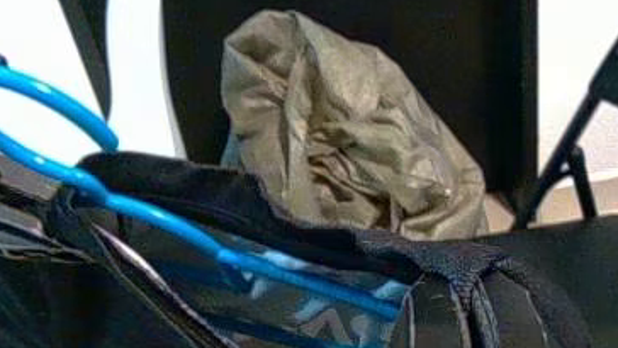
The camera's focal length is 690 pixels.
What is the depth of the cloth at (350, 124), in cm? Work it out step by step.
Physical size ≈ 38.4 cm
Edges: (224, 105), (457, 141)
Apparent size = √((457 - 224)² + (141 - 105)²) = 236 px
Distance = focal length × physical size / apparent size = 690 × 38.4 / 236 = 112.3 cm
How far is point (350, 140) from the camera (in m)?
1.060
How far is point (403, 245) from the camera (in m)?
0.122
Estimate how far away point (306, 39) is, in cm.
114.4
